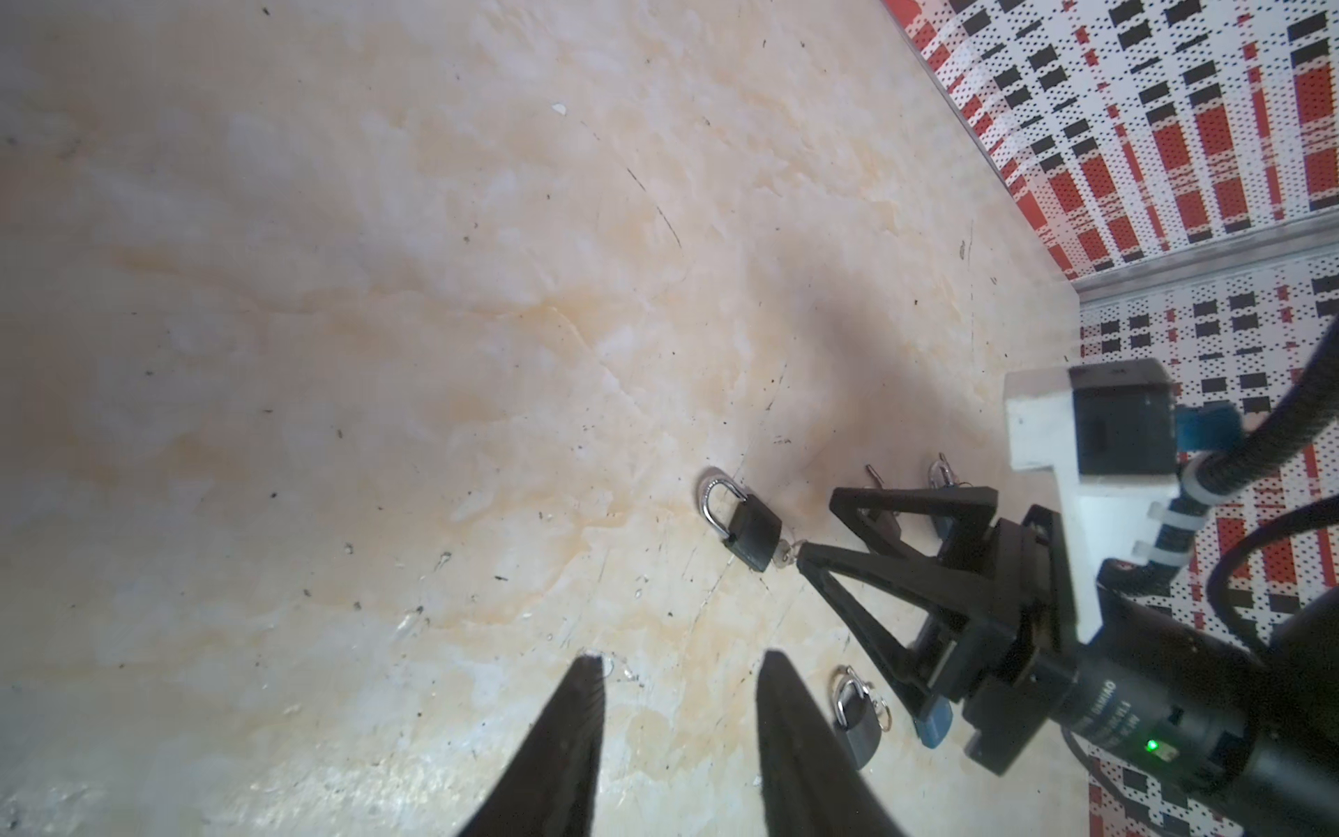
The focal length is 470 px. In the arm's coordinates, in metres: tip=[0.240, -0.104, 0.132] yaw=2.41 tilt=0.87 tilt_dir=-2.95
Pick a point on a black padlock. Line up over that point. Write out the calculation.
Black padlock: pixel (750, 536)
Spot straight below the gripper: (498, 597)
Error right in the picture ≈ 0.131 m
Error up in the picture ≈ 0.019 m
Picture right, in the arm's axes = (cos(yaw), sin(yaw)) = (cos(2.41), sin(2.41)) = (-0.744, 0.668)
Picture up, in the arm's axes = (-sin(yaw), cos(yaw)) = (-0.668, -0.744)
Move = error right × picture right + error up × picture up = 0.131 × (-0.744, 0.668) + 0.019 × (-0.668, -0.744) = (-0.110, 0.073) m
Target = tip + move = (0.240, -0.104) + (-0.110, 0.073) = (0.130, -0.031) m
Length of the move = √((-0.110)² + 0.073²) = 0.132 m
Lined up already (within 0.02 m)? 0.132 ≥ 0.02, so no
